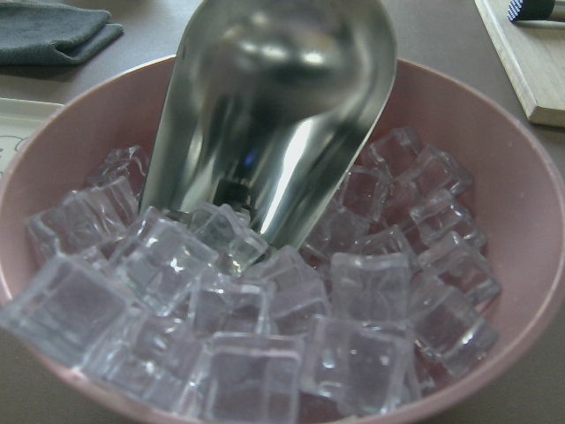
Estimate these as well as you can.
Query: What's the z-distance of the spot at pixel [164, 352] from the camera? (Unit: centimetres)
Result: 11.7 centimetres
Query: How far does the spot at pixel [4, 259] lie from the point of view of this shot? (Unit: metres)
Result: 0.143 metres
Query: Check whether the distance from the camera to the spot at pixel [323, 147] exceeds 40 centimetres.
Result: no
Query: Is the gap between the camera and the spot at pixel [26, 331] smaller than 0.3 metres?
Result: yes
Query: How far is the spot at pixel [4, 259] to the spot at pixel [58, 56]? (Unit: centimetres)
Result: 30.4 centimetres
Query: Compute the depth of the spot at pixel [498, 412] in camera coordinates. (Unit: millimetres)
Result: 189 millimetres
